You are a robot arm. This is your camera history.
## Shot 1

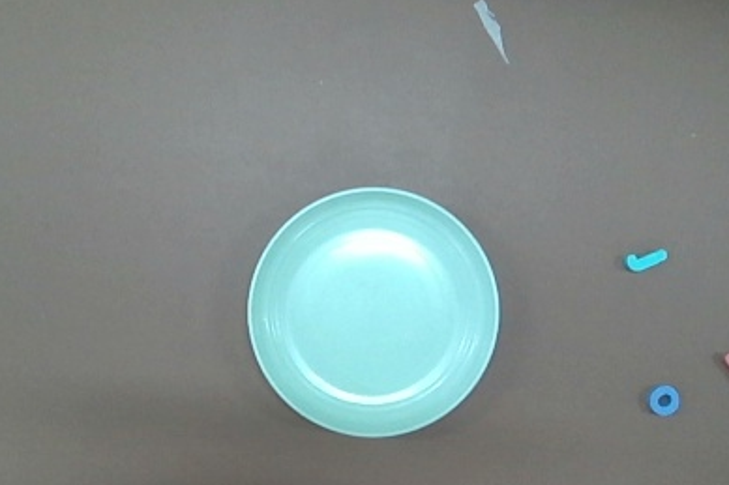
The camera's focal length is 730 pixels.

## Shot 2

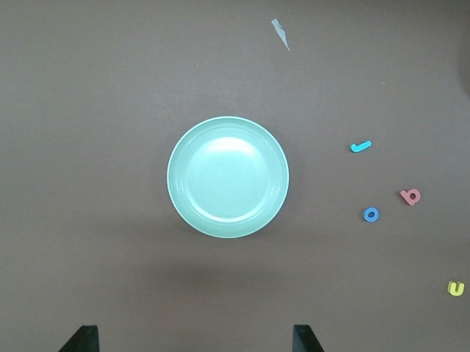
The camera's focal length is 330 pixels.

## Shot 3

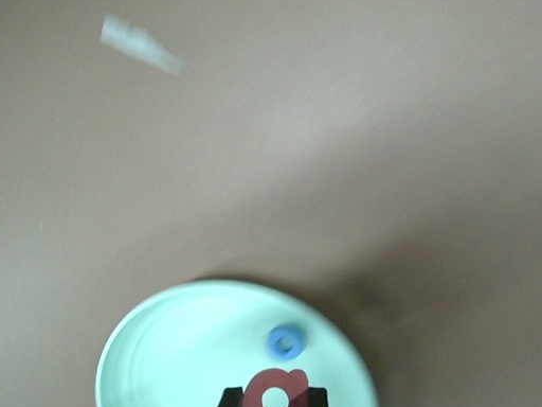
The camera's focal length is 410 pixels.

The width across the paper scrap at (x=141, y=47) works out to 0.02 m.
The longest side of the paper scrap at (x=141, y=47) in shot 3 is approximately 0.06 m.
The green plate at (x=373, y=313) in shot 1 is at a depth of 0.59 m.
